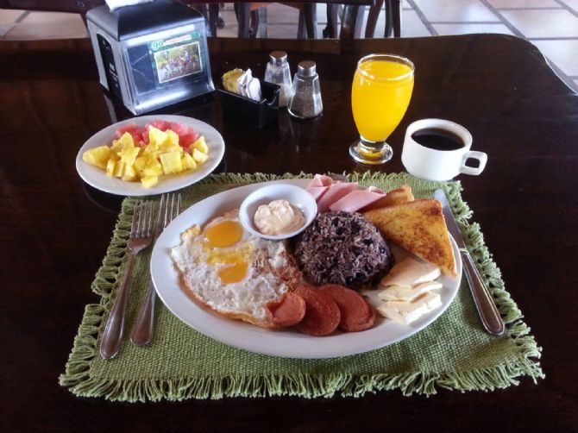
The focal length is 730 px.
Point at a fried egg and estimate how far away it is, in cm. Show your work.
Location: (235, 268)
Edges: (181, 242), (283, 292)
Size in pixels = sqrt((283 - 181)^2 + (292 - 242)^2) = 114 px
True size ≈ 11.7 cm
Distance = focal length * true size / size in pixels = 730 * 11.7 / 114 = 74.9 cm
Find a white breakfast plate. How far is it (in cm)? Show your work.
Location: (260, 335)
Edges: (151, 262), (415, 332)
Size in pixels = sqrt((415 - 151)^2 + (332 - 262)^2) = 273 px
True size ≈ 25.3 cm
Distance = focal length * true size / size in pixels = 730 * 25.3 / 273 = 67.7 cm
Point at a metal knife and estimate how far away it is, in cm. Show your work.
Location: (472, 273)
Edges: (437, 189), (498, 334)
Size in pixels = sqrt((498 - 437)^2 + (334 - 189)^2) = 157 px
True size ≈ 15.6 cm
Distance = focal length * true size / size in pixels = 730 * 15.6 / 157 = 72.5 cm
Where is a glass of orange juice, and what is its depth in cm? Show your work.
Location: (379, 103)
Edges: (367, 163), (389, 54)
Size in pixels = sqrt((389 - 367)^2 + (163 - 54)^2) = 111 px
True size ≈ 13.7 cm
Distance = focal length * true size / size in pixels = 730 * 13.7 / 111 = 90.1 cm
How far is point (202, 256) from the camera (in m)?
0.77
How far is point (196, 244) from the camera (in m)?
0.78
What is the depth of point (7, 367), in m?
0.67
